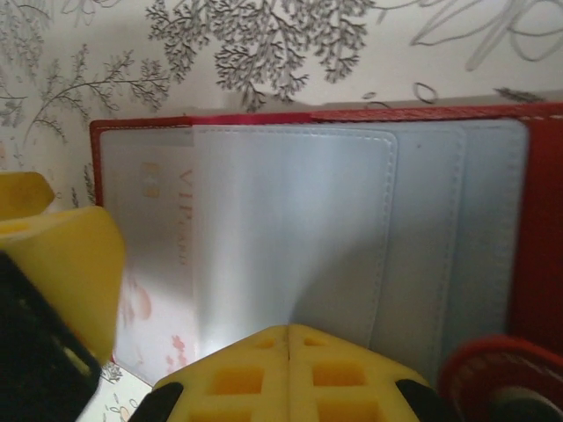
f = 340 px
Query: Are you pointing at the card holder at column 292, row 211 closely enough that the miss is under 0.05 m? True or false?
Result: True
Query: How far ahead of the fingertips is the card holder at column 292, row 211, measured along the gripper's pointing direction? Roughly is fine. Tell me briefly.
Result: I'd say 0.01 m.
